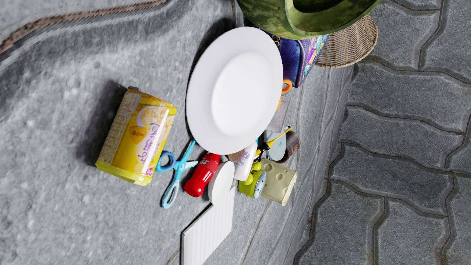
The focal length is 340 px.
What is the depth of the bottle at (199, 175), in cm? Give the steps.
Edges: (214, 153), (190, 195)
Physical span across the view ≈ 9.3 cm
Span in pixels = √((214 - 190)² + (195 - 153)²) = 48 px
Depth = focal length · physical span / span in pixels = 340 · 9.3 / 48 = 65.9 cm
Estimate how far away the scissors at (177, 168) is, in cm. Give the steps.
Edges: (195, 143), (161, 200)
Physical span across the view ≈ 11.3 cm
Span in pixels = √((195 - 161)² + (200 - 143)²) = 66 px
Depth = focal length · physical span / span in pixels = 340 · 11.3 / 66 = 58.2 cm
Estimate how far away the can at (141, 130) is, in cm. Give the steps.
Edges: (154, 97), (120, 178)
Physical span across the view ≈ 10.7 cm
Span in pixels = √((154 - 120)² + (178 - 97)²) = 88 px
Depth = focal length · physical span / span in pixels = 340 · 10.7 / 88 = 41.3 cm
